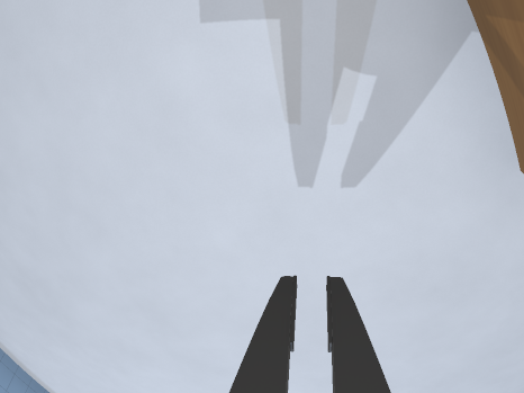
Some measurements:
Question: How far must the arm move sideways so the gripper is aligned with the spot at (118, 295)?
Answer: To line the gripper up with the spot at (118, 295), it needs to move 13.3 cm to the left.

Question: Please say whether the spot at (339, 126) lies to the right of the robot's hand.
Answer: yes

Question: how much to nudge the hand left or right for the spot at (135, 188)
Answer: Taken left-right from the claw, the spot at (135, 188) is located 9.0 cm to the left.

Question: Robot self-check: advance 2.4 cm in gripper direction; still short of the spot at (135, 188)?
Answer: yes

